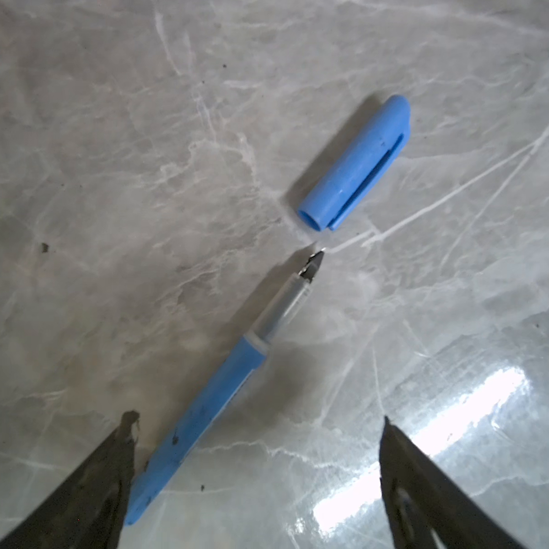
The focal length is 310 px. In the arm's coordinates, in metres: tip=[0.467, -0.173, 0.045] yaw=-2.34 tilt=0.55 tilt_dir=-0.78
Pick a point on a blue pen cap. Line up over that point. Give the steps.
Blue pen cap: at (372, 151)
Where the gripper would land: (256, 410)
Error right in the image ≈ 0.045 m
Error up in the image ≈ 0.095 m
Image right, in the arm's axes = (cos(yaw), sin(yaw)) = (cos(-2.34), sin(-2.34)) = (-0.696, -0.718)
Image up, in the arm's axes = (-sin(yaw), cos(yaw)) = (0.718, -0.696)
Move = error right · image right + error up · image up = 0.045 · (-0.696, -0.718) + 0.095 · (0.718, -0.696) = (0.037, -0.098) m
Target = tip + move = (0.467, -0.173) + (0.037, -0.098) = (0.504, -0.271) m
Distance to move = √(0.037² + (-0.098)²) = 0.105 m
Lined up already (within 0.02 m)? 0.105 ≥ 0.02, so no
